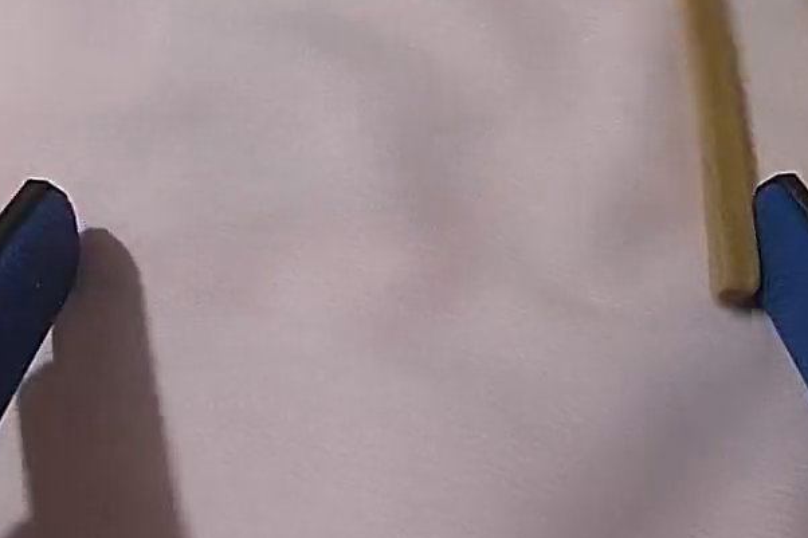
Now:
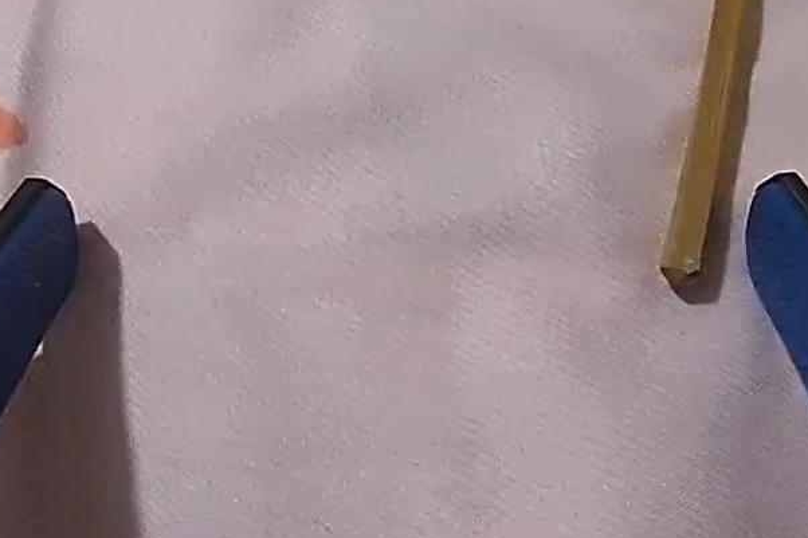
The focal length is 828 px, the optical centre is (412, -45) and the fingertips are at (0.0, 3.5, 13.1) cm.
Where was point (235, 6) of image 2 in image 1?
[66, 15]
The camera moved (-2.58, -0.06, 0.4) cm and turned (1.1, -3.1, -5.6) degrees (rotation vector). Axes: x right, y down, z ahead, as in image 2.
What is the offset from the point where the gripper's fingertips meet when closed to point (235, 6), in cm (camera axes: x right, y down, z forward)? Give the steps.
Match in image 1: (66, 15)
Lens distortion: too large to triangulate
Depth by eye: about 14.2 cm
Right of the camera = (x - centre x) * depth / focal length = (235 - 412) * 14.2 / 828 = -3.0 cm
Down from the camera = (y - centre y) * depth / focal length = (6 - (-45)) * 14.2 / 828 = 0.9 cm
Offset = (right, down, depth) - fingertips = (-3.0, 0.9, 14.2) - (0.0, 3.5, 13.1) = (-3.0, -2.6, 1.1) cm
If I closed now, would that point be between the fingertips? no
